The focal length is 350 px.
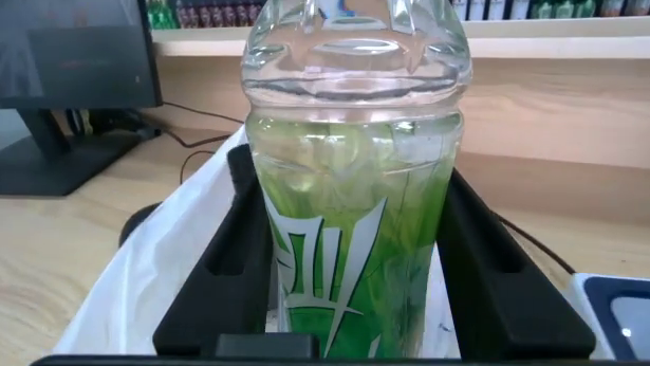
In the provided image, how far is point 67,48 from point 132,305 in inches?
16.86

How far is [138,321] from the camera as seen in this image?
25.7 centimetres

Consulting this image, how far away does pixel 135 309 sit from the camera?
0.260 m

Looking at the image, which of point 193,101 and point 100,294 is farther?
point 193,101

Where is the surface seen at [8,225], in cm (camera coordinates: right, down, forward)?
(-44.9, 6.1, 49.3)

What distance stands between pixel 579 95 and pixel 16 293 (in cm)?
72.3

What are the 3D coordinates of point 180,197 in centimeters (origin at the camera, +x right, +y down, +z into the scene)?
(-12.8, 1.3, 30.6)

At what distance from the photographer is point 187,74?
638mm

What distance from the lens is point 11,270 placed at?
409 millimetres

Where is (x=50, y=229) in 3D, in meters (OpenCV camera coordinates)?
(-0.384, 0.064, 0.483)

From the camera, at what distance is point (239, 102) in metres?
0.633

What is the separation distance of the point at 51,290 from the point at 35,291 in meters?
0.016

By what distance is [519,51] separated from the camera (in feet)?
1.168

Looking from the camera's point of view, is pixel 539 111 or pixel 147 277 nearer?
pixel 147 277

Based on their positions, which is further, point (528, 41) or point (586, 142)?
point (586, 142)

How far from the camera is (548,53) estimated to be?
0.346 meters

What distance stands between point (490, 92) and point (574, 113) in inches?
4.48

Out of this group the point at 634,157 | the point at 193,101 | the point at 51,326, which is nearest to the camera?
the point at 51,326

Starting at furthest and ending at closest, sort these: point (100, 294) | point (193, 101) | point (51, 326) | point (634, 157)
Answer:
point (193, 101)
point (634, 157)
point (51, 326)
point (100, 294)

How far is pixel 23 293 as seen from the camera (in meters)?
0.376

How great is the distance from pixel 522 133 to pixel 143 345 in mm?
531

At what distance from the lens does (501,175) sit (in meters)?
0.497

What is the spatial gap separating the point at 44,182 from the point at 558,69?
2.609 ft
